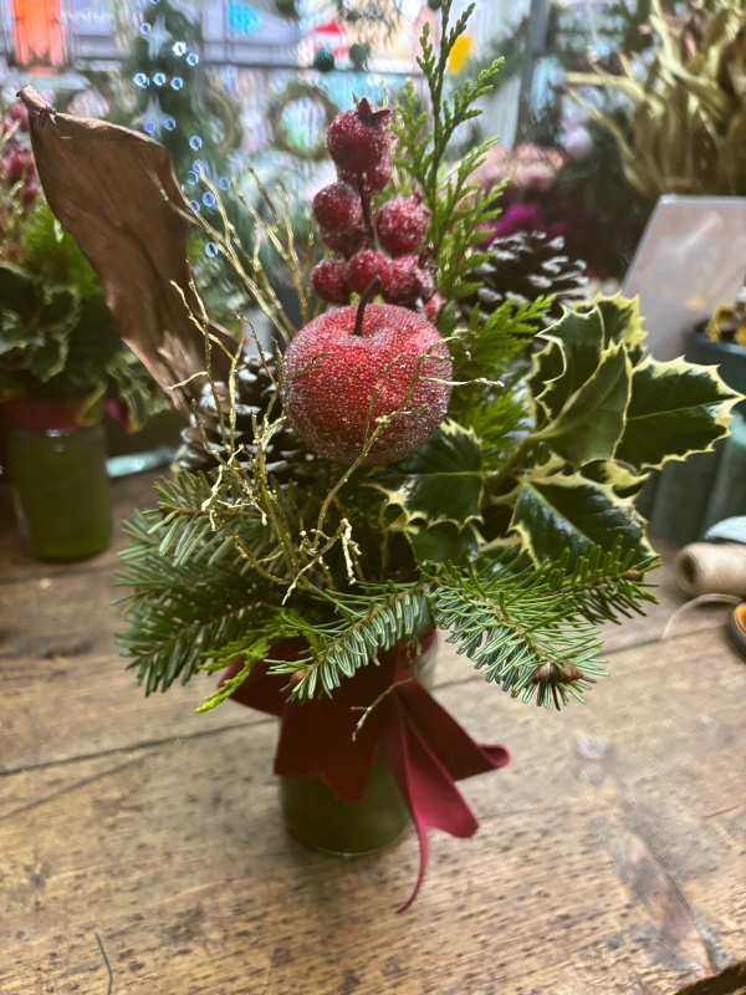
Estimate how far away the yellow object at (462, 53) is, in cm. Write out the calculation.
Edges: (470, 34), (450, 73)
Actual size ≈ 5.6 cm
Size in pixels = sqrt((470 - 450)^2 + (73 - 34)^2) = 44 px
Focal length ≈ 720 px
Depth = focal length * actual size / size in pixels = 720 * 5.6 / 44 = 91.6 cm
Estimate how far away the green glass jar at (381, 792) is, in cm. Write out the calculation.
Edges: (280, 809), (434, 666)
Actual size ≈ 10.4 cm
Size in pixels = sqrt((434 - 280)^2 + (809 - 666)^2) = 210 px
Depth = focal length * actual size / size in pixels = 720 * 10.4 / 210 = 35.7 cm
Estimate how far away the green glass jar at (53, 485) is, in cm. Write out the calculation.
Edges: (57, 431), (57, 562)
Actual size ≈ 10.4 cm
Size in pixels = 562 - 431 = 131 px
Depth = focal length * actual size / size in pixels = 720 * 10.4 / 131 = 57.2 cm
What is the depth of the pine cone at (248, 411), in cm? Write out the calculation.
Edges: (174, 460), (315, 460)
Actual size ≈ 5.9 cm
Size in pixels = 315 - 174 = 141 px
Depth = focal length * actual size / size in pixels = 720 * 5.9 / 141 = 30.1 cm
